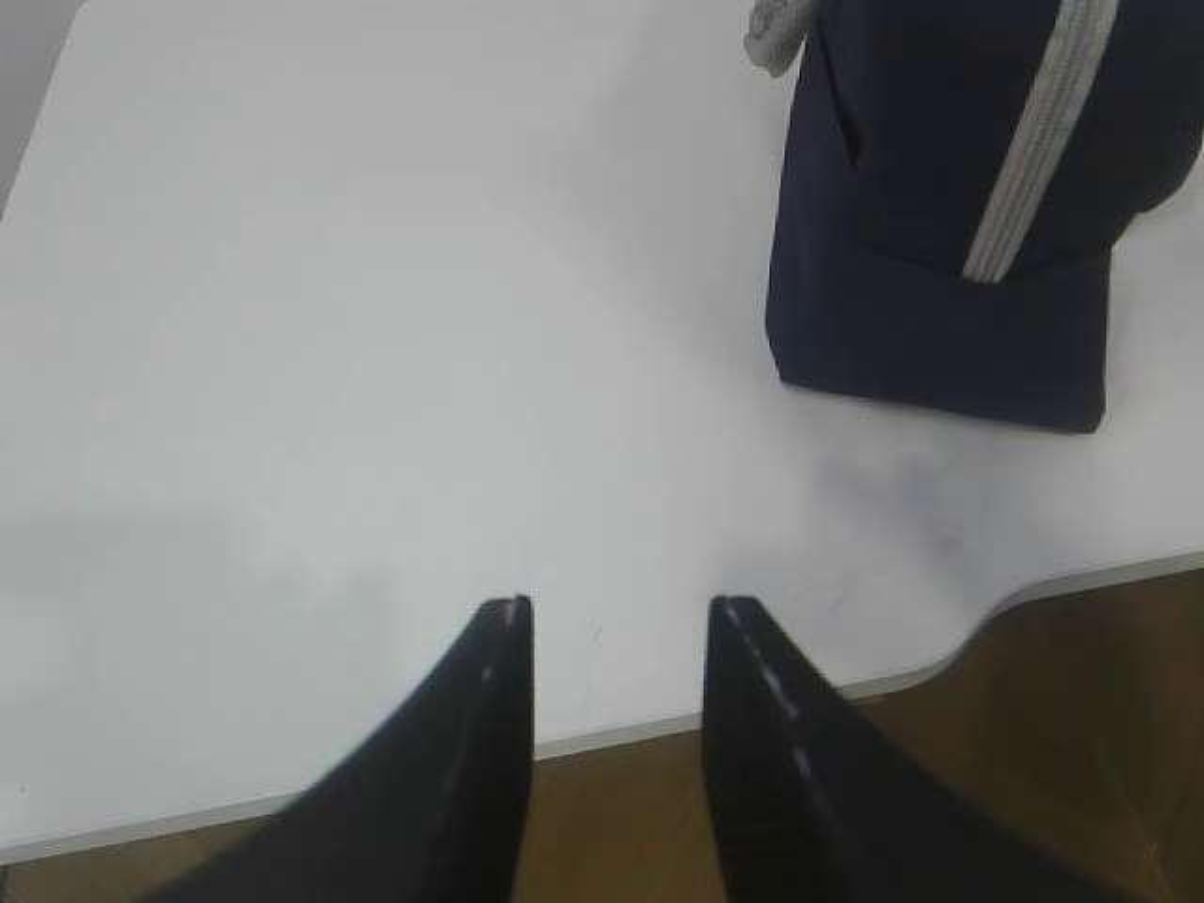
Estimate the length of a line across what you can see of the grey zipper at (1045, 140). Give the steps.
True size ≈ 1.7 cm
Endpoints: (1016, 130), (1066, 148)
Size in the image = √((1066 − 1016)² + (148 − 130)²) = 53 px
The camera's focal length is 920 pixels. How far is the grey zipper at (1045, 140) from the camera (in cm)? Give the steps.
Depth = focal length × true size / size in the image = 920 × 1.7 / 53 = 29.5 cm
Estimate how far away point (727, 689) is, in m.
0.102
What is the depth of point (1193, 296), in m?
0.446
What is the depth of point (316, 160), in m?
0.557
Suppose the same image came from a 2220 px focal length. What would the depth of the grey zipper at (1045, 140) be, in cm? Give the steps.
Depth = focal length × true size / size in the image = 2220 × 1.7 / 53 = 71.2 cm
